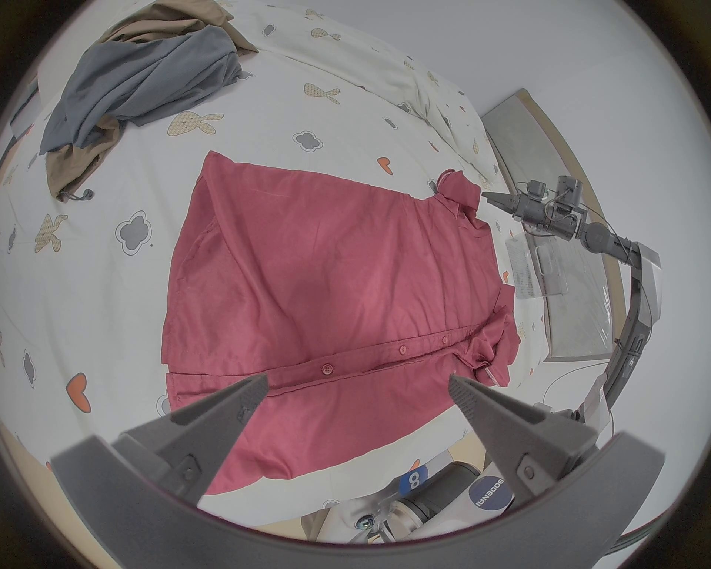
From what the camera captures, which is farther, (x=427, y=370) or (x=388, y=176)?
(x=388, y=176)

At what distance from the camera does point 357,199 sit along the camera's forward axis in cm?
25.6

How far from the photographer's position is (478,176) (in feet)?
1.826

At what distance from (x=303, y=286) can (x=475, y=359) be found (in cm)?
31.6

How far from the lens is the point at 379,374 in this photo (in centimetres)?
20.8

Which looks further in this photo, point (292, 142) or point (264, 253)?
point (292, 142)

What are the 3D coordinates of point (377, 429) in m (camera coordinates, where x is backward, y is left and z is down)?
(-0.189, -0.026, 0.166)

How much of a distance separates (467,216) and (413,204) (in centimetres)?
19.8

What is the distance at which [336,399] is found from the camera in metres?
0.177

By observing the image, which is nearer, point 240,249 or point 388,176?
point 240,249

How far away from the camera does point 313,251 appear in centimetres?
21.3

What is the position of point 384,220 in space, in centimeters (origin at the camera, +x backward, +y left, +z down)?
(-27.6, -4.4, -9.7)

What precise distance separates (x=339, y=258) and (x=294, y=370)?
134mm

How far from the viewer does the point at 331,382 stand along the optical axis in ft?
0.587

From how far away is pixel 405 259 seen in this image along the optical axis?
11.16 inches

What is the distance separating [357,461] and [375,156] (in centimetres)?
47.6

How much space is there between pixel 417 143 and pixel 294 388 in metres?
0.547

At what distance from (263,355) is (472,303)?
14.66 inches

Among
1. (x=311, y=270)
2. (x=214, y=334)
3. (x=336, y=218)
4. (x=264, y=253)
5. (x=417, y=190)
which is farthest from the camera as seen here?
(x=417, y=190)

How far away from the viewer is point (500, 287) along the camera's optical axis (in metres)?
0.418

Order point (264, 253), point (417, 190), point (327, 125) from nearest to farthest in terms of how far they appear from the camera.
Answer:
point (264, 253)
point (327, 125)
point (417, 190)

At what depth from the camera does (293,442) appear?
147mm

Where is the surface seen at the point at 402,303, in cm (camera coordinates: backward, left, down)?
(-26.4, -6.6, 2.6)
